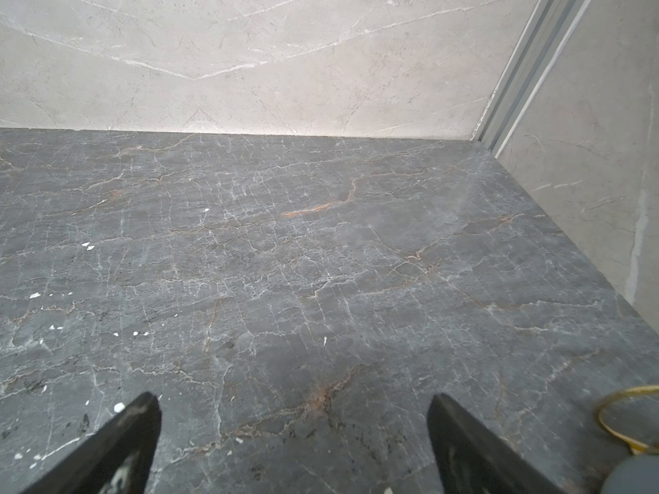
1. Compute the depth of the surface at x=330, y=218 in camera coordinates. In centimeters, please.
29.2 cm
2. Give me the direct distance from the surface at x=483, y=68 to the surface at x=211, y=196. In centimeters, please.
40.5 cm
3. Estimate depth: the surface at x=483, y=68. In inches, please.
16.3 in
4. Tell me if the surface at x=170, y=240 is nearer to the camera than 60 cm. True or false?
true
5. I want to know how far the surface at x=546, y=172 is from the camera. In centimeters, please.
39.9 cm
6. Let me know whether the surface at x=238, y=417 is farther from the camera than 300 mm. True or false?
false
